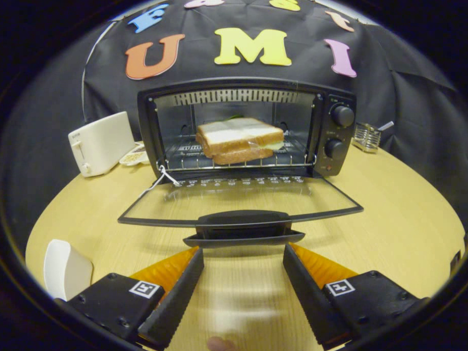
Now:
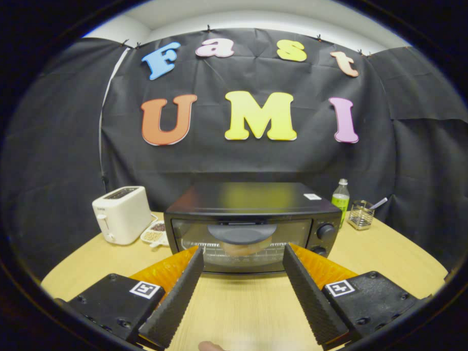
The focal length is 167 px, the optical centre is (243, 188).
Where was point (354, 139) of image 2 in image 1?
[352, 74]
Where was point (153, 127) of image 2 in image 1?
[137, 65]
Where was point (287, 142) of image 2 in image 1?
[281, 67]
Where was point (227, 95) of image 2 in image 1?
[216, 31]
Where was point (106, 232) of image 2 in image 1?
[81, 162]
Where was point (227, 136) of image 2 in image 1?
[217, 61]
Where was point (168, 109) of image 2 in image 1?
[154, 48]
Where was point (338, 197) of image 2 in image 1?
hidden
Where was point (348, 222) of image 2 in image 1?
[354, 144]
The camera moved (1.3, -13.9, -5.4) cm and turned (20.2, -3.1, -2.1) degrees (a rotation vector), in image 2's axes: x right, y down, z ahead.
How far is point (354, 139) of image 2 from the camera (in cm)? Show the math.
Match in image 1: (352, 74)
Lens distortion: too large to triangulate
Depth by eye ≈ 78.3 cm
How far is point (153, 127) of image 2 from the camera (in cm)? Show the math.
Match in image 1: (137, 65)
Lens distortion: too large to triangulate
Depth by eye ≈ 76.0 cm
